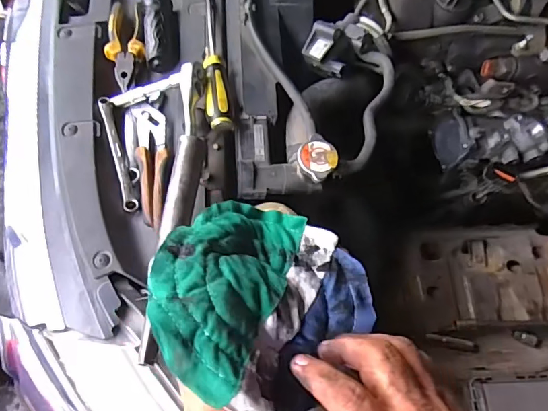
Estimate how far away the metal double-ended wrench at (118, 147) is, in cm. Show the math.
Edges: (104, 97), (133, 212)
Physical size parallel to the image plane ≈ 14.8 cm
Size in the image = sqrt((133 - 104)^2 + (212 - 97)^2) = 119 px
Focal length ≈ 460 px
Depth = focal length * physical size / size in the image = 460 * 14.8 / 119 = 57.2 cm
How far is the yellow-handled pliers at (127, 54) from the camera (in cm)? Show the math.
Edges: (120, 2), (120, 90)
Physical size parallel to the image plane ≈ 12.0 cm
Size in the image = 90 - 2 = 88 px
Depth = focal length * physical size / size in the image = 460 * 12.0 / 88 = 62.7 cm
